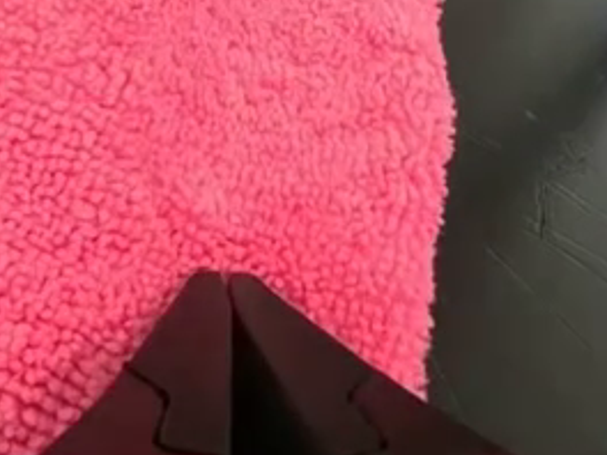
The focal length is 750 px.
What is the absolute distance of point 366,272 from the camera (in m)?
0.118

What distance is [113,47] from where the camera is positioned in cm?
11.5

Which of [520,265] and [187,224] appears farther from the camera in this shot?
[520,265]

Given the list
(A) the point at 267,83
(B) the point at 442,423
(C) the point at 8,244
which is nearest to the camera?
(B) the point at 442,423

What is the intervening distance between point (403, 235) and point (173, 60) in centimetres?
4.6

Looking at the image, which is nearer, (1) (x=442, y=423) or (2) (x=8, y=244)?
(1) (x=442, y=423)

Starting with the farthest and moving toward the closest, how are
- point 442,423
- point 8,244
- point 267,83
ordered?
1. point 267,83
2. point 8,244
3. point 442,423

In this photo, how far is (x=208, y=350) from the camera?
0.262 feet

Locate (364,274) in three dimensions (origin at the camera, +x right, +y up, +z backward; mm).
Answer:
(9, -7, -117)

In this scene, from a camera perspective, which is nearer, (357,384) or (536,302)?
(357,384)

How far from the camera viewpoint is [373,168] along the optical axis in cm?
12.5

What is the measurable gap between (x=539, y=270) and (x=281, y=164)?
50 mm

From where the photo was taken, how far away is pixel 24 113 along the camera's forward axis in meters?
0.105

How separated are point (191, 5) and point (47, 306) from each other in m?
0.059

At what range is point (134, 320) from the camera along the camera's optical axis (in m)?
0.102

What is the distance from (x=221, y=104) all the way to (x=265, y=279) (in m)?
0.029

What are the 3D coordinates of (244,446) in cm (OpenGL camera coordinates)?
(-0.7, -2.5, -8.7)

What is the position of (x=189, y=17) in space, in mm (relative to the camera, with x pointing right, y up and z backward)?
(-19, 36, -124)

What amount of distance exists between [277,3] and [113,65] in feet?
0.114

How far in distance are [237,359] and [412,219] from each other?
0.156ft

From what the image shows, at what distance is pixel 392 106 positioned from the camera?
0.132m

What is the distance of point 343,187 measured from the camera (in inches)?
4.80

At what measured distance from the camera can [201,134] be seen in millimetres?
116
